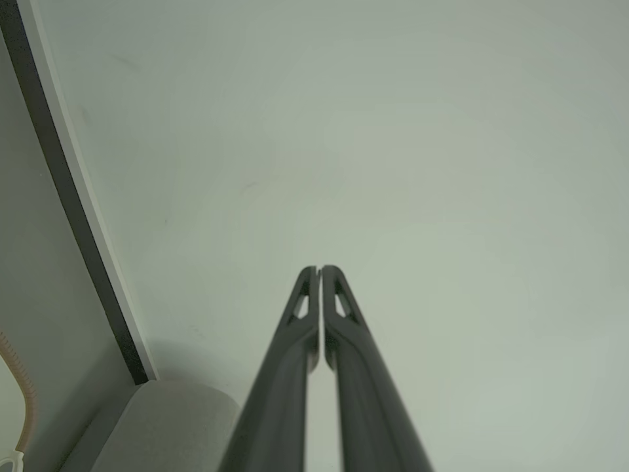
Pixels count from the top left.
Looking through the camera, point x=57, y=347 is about 24 inches away.
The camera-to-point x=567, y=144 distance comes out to 22 inches.
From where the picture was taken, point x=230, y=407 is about 27 inches away.
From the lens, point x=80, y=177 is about 23 inches away.
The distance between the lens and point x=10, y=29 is 19 inches.
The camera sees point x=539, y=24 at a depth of 19 inches.
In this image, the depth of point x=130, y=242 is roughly 26 inches.
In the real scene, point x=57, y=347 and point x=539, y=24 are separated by 40 inches, point to point.
